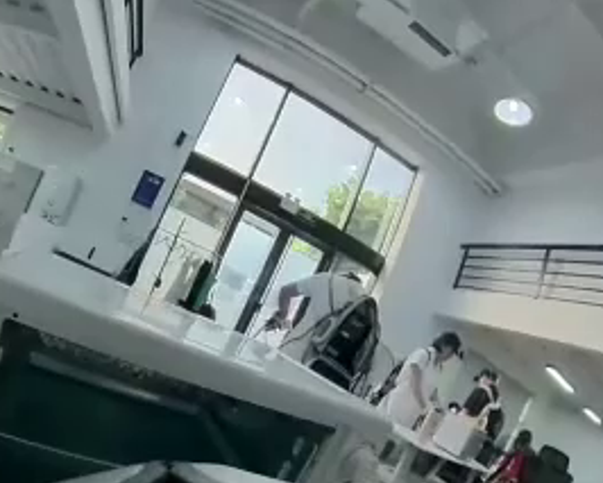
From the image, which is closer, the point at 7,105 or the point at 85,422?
the point at 85,422

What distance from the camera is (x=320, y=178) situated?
5361mm

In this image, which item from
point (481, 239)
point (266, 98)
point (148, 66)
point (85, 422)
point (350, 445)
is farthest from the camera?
point (481, 239)

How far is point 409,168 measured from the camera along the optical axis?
606.2 centimetres

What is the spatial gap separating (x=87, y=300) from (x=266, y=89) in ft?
17.635

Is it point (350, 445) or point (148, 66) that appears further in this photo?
point (148, 66)

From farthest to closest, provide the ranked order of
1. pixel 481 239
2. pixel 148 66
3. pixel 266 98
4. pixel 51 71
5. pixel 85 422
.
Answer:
pixel 481 239, pixel 266 98, pixel 148 66, pixel 51 71, pixel 85 422

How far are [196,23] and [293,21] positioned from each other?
1351 millimetres

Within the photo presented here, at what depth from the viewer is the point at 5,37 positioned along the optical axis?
2.409 m

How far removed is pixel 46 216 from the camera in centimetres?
334.5

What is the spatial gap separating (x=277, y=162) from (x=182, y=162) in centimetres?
140.0

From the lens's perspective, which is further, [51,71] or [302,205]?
[302,205]

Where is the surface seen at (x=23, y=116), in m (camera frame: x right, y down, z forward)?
(-3.343, -1.790, 3.351)

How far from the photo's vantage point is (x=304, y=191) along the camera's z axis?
17.180 ft

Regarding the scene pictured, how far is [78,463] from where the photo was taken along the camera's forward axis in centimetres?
20.0

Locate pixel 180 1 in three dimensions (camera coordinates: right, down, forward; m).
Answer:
(-1.441, -3.543, 4.365)

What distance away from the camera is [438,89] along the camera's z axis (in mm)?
5538

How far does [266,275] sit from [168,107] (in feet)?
8.775

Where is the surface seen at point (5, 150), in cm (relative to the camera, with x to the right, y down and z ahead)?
(-344.4, -129.4, 312.4)

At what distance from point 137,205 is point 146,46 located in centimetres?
224.3

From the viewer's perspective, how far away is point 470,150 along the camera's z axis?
5.865 meters

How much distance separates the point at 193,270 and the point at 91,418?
4.209m

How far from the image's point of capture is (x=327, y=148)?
5.437 meters
